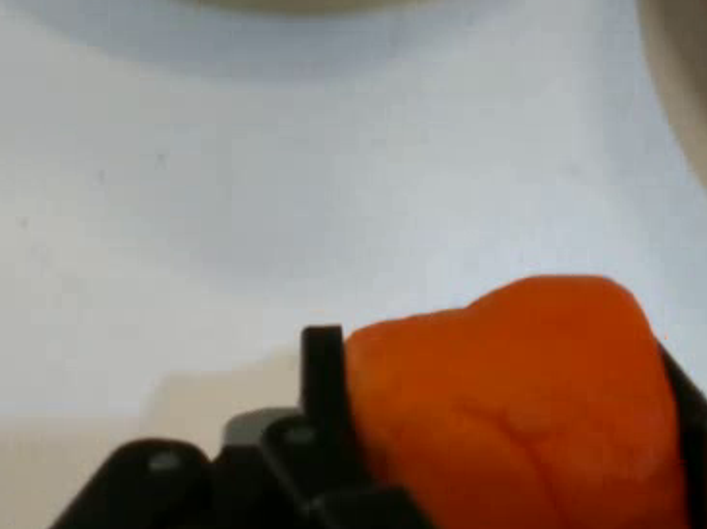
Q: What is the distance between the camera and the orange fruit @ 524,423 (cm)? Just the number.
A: 14.6
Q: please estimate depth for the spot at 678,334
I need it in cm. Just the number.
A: 31.6
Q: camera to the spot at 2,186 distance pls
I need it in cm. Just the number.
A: 30.6
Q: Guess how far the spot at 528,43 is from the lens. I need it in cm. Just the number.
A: 32.3
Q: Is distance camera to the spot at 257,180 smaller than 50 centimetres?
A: yes
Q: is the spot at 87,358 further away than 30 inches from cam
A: no
